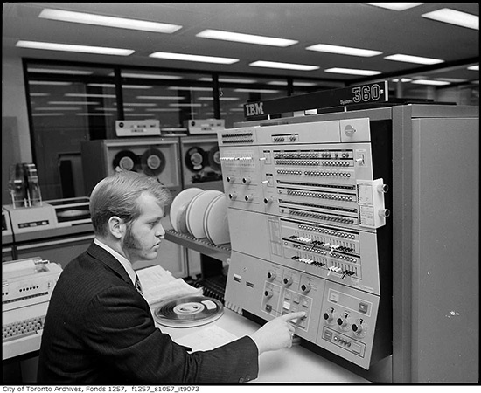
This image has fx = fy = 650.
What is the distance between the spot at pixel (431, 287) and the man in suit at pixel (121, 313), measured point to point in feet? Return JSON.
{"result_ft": 3.2}
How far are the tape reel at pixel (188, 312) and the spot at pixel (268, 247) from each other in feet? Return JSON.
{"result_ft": 1.7}
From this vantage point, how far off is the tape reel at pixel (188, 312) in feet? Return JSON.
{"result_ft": 8.8}
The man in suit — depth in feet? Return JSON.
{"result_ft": 6.4}
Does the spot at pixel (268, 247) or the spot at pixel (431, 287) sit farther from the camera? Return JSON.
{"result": "spot at pixel (268, 247)"}
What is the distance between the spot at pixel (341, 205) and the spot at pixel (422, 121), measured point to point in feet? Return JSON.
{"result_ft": 1.2}
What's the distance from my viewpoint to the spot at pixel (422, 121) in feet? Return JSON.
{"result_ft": 6.5}
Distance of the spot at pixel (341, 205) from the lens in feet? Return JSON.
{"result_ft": 6.8}
